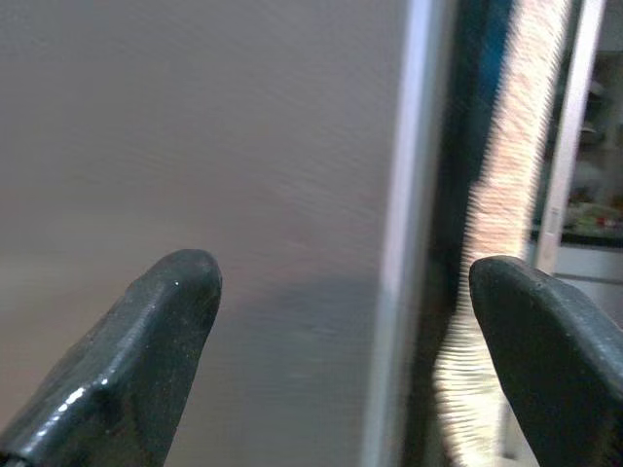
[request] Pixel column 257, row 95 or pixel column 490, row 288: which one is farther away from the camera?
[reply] pixel column 257, row 95
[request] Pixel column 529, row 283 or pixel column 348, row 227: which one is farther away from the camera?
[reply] pixel column 348, row 227
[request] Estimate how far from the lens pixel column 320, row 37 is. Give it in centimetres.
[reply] 12.2 cm
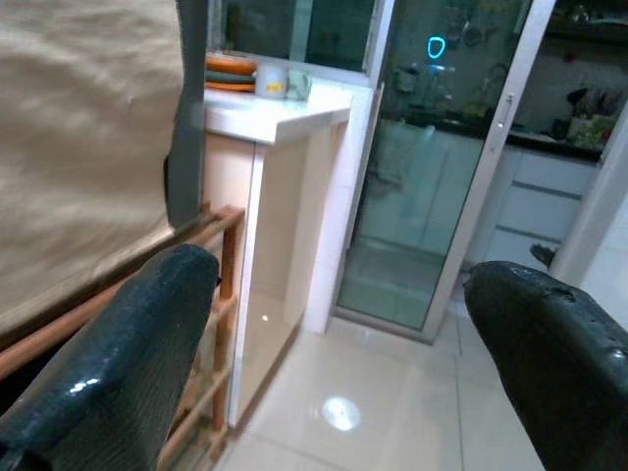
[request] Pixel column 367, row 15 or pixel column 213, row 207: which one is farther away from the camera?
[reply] pixel column 367, row 15
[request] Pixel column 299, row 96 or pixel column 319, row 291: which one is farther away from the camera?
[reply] pixel column 319, row 291
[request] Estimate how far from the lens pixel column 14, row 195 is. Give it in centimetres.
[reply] 29.6 cm
